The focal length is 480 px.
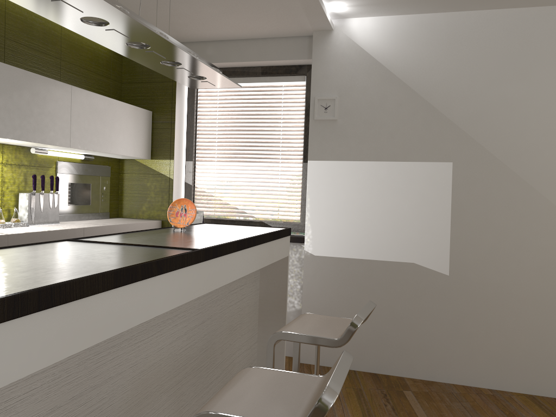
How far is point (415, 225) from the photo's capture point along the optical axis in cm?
364

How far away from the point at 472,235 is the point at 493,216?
20cm

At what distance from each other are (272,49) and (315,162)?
1.04 m

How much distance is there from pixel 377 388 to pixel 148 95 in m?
3.12

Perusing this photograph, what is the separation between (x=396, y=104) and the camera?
366 cm

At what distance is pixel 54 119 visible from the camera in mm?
3182

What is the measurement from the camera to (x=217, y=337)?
8.93 feet

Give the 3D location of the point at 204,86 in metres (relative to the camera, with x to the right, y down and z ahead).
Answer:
(-0.43, -0.72, 2.83)

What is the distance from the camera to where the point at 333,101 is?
3779 millimetres

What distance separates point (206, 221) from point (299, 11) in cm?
199

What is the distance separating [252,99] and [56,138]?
1733 millimetres

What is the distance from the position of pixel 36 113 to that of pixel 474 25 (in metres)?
3.07

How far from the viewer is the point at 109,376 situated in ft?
5.75

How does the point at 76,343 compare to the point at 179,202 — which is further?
the point at 179,202

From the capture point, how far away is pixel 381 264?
3.72 meters

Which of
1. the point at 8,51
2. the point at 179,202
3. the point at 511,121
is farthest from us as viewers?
the point at 511,121

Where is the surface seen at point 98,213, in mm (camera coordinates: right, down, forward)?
(-1556, 45, 4176)

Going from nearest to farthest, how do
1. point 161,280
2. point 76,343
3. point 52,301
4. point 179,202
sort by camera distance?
point 52,301, point 76,343, point 161,280, point 179,202

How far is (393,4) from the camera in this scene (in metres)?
3.45

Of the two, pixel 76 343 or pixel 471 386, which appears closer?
pixel 76 343

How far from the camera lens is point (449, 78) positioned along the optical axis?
3.56 m

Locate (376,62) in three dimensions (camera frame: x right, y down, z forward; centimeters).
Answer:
(76, -112, 370)

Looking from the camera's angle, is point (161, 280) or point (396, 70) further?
point (396, 70)
